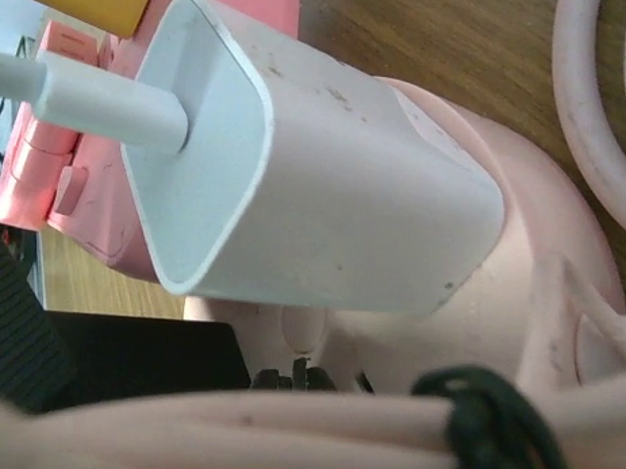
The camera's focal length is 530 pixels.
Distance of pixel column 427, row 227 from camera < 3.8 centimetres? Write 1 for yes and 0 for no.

0

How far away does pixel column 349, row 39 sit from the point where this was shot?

~15.5 centimetres

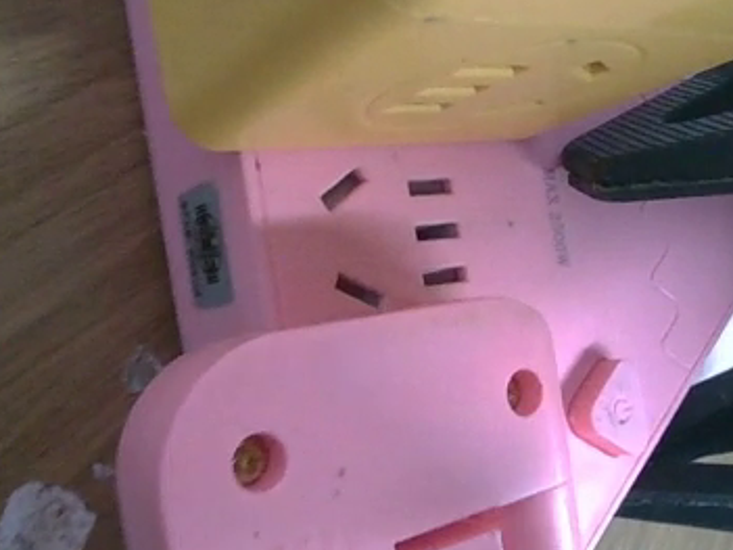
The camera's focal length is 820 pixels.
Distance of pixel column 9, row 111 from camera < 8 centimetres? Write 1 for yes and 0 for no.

0

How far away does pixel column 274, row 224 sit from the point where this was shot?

~10.2 centimetres

